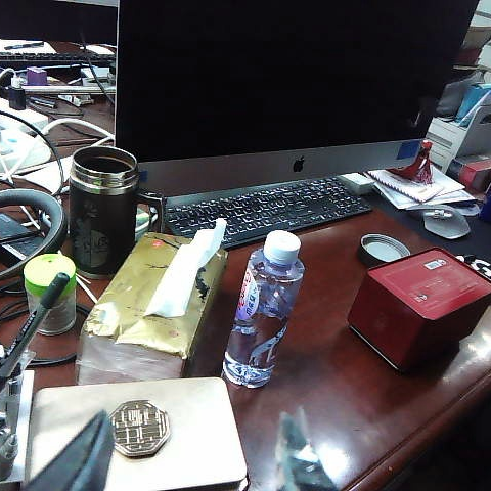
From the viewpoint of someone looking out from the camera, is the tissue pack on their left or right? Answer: Left.
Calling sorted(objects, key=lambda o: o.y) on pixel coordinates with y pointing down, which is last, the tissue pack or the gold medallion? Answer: The gold medallion.
